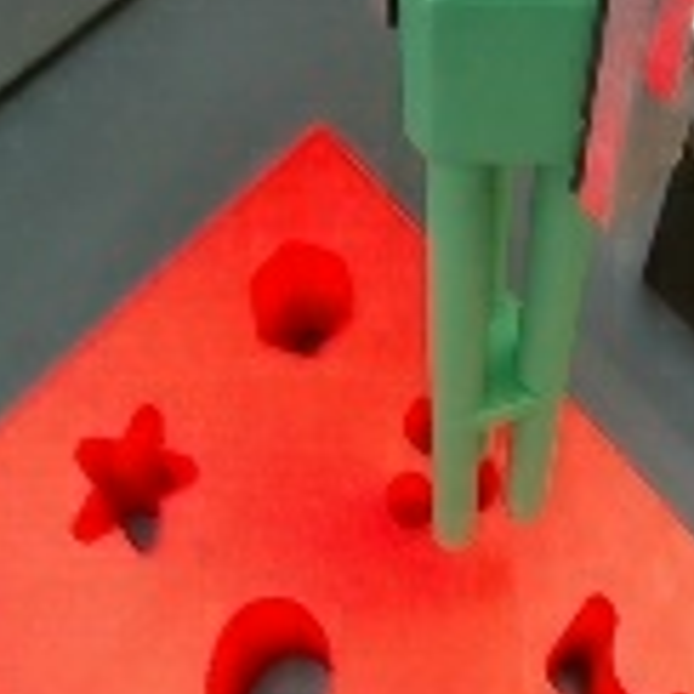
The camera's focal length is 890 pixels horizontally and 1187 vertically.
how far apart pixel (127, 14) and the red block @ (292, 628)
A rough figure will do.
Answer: 0.25 m
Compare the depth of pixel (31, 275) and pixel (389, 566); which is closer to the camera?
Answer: pixel (389, 566)
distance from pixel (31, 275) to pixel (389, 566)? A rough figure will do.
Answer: 0.19 m
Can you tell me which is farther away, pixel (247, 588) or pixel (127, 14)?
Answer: pixel (127, 14)
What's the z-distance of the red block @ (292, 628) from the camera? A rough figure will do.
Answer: 0.29 m
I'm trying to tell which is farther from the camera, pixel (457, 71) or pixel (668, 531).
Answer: pixel (668, 531)
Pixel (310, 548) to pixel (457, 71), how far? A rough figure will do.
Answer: 0.16 m
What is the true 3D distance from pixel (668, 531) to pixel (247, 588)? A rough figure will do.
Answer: 0.13 m
